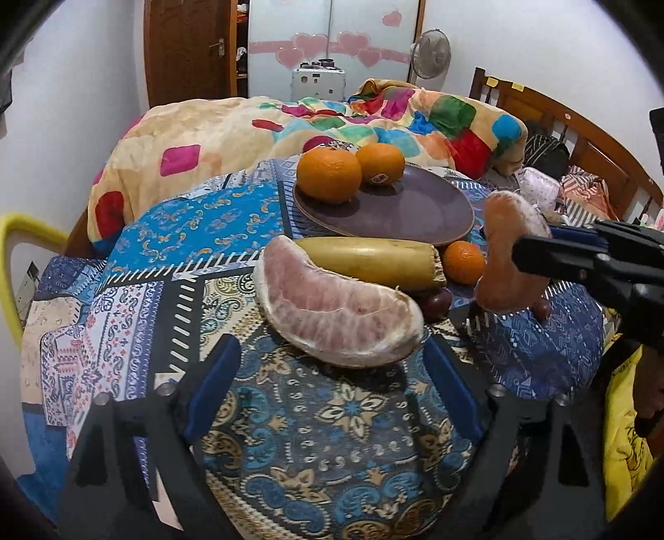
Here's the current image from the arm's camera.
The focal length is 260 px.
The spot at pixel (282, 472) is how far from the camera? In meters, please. 0.096 m
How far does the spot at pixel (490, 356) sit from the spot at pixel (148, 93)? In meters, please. 2.964 m
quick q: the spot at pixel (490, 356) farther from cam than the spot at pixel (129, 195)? Nope
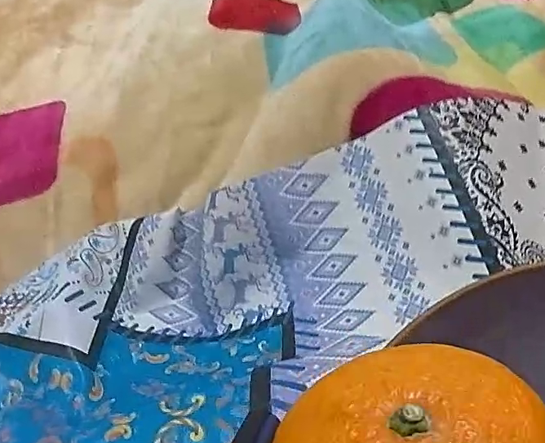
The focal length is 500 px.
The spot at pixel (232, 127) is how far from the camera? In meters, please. 0.352 m
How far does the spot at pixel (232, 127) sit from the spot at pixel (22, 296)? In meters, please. 0.182 m
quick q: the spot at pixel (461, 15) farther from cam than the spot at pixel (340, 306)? Yep
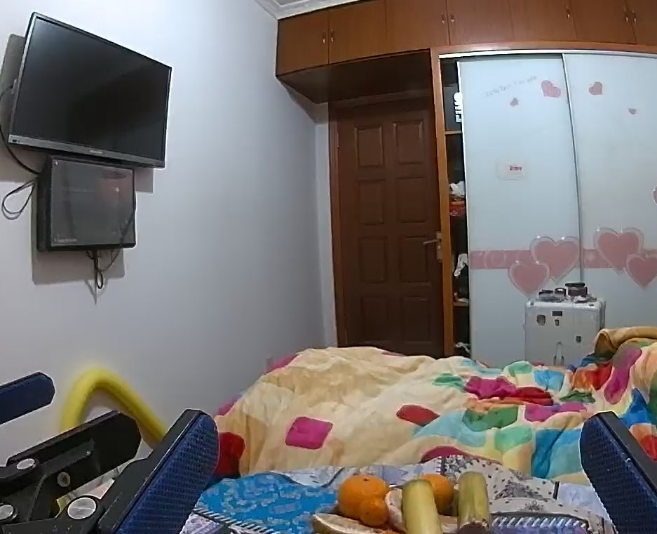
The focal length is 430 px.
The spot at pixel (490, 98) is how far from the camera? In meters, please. 2.181 m
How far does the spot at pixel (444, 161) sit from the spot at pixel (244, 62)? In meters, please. 1.300 m
